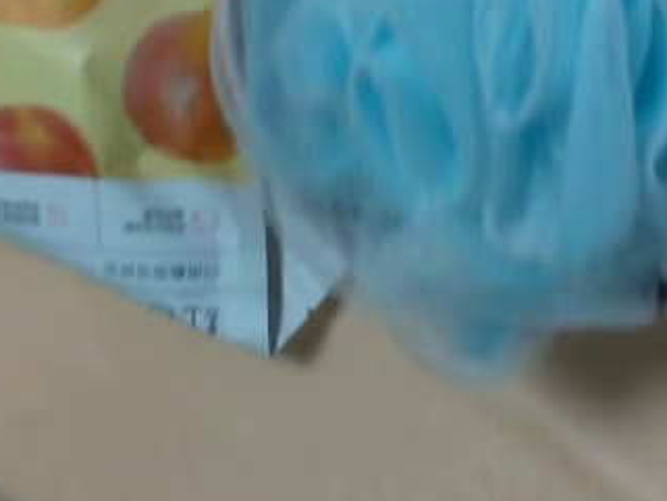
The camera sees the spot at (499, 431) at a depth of thirty-six centimetres.
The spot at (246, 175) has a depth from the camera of thirty-five centimetres.
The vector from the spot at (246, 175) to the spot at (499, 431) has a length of ten centimetres.
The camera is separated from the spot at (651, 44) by twenty-two centimetres.
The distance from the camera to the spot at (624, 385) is thirty-five centimetres.
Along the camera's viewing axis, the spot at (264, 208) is thirty-five centimetres out.
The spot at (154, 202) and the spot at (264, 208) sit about three centimetres from each other.
